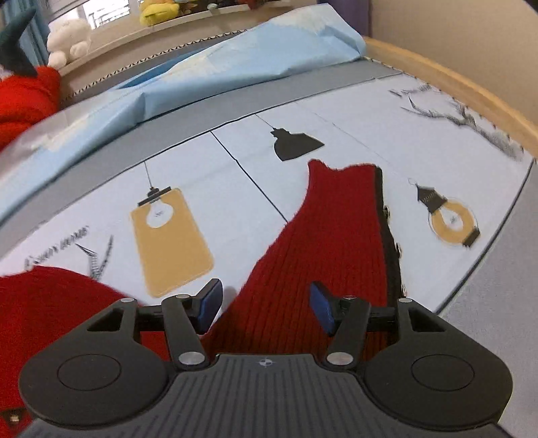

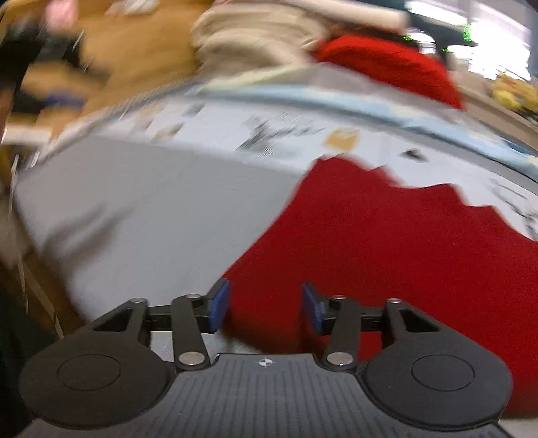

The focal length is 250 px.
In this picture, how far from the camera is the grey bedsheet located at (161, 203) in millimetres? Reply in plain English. I'd say 363 millimeters.
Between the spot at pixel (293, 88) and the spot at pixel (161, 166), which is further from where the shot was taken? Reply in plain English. the spot at pixel (293, 88)
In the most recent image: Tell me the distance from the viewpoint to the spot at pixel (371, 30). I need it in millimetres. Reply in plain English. Depth: 694 millimeters.
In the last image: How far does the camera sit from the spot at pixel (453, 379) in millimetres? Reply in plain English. The camera is 40 millimeters from the spot at pixel (453, 379).
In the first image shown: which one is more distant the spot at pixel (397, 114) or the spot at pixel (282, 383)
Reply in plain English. The spot at pixel (397, 114), I'd say.
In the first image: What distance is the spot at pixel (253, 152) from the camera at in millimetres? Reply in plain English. Maybe 297 millimeters.
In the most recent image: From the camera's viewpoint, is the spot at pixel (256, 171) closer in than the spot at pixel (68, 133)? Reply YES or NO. YES
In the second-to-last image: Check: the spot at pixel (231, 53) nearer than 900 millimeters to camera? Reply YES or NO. YES
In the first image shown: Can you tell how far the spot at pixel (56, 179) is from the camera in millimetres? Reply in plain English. 335 millimeters, roughly.
